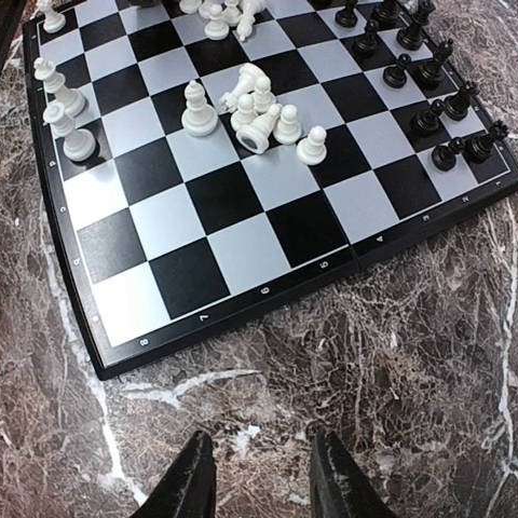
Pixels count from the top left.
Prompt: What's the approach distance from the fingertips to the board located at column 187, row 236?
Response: 10.5 centimeters

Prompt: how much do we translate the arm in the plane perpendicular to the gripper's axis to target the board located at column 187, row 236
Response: Left by 3.8 centimeters; up by 2.0 centimeters

